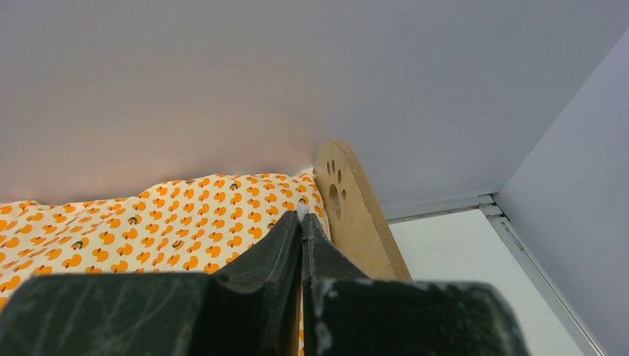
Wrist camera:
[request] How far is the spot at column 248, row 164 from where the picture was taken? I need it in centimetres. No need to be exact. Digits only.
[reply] 46
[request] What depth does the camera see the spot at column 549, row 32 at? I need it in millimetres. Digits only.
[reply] 407
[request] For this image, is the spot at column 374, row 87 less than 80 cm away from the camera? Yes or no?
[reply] Yes.
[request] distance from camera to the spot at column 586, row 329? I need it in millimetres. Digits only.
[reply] 510
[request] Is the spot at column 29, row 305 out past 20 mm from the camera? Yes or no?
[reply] Yes.
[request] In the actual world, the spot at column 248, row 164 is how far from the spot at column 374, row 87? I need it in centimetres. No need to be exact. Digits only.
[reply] 20
